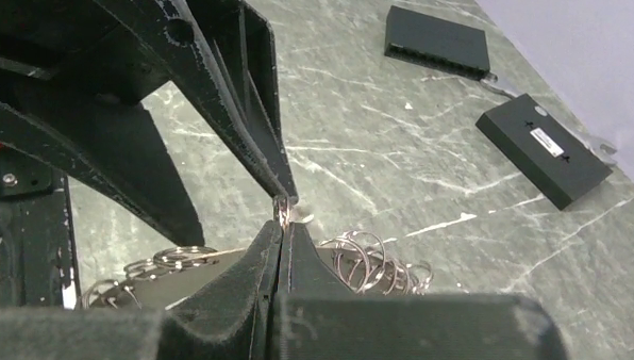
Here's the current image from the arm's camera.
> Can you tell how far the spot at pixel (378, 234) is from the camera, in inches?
about 20.1 in
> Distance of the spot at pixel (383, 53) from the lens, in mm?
about 697 mm
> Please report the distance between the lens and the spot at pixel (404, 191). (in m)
about 0.554 m
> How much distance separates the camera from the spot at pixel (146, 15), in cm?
about 13.3 cm
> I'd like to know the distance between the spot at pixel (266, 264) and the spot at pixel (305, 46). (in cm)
about 60.5 cm
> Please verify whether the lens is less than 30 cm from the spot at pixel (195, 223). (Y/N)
Y
